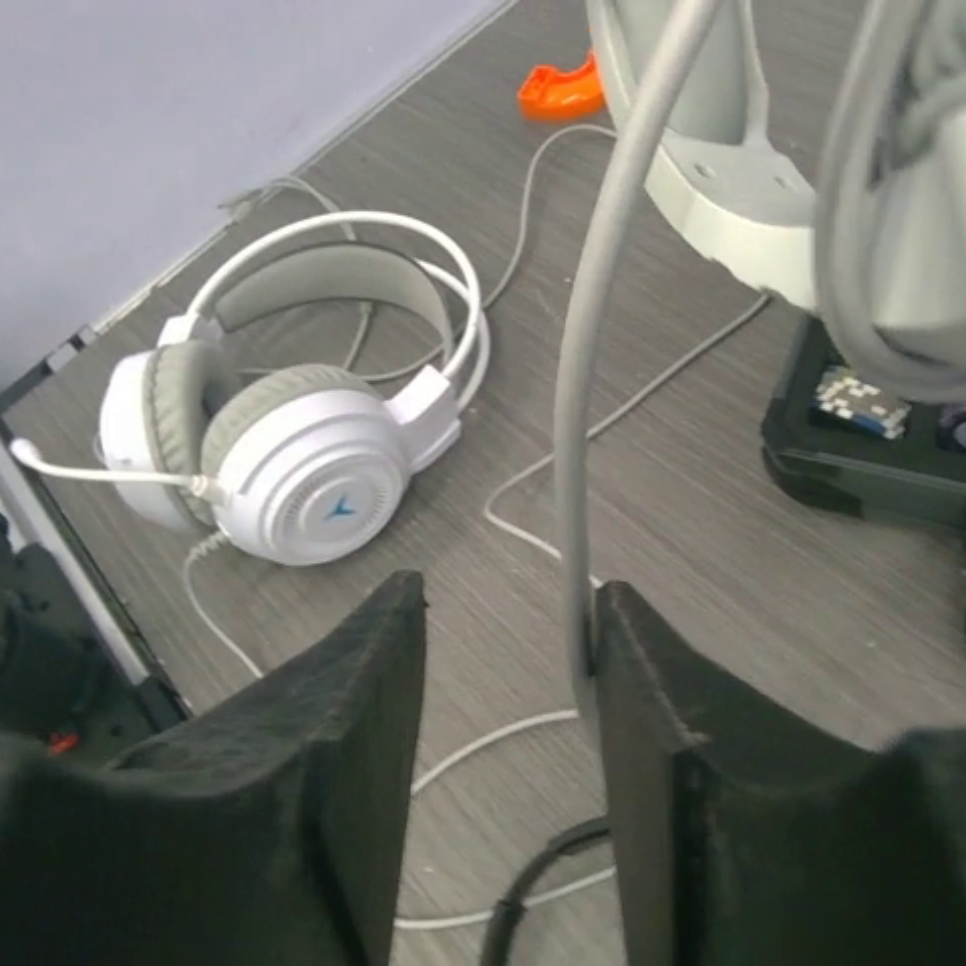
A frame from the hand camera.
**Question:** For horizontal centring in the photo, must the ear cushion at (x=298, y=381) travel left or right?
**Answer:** right

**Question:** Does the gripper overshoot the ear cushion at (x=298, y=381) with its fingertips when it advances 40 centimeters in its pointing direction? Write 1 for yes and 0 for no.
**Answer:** 1

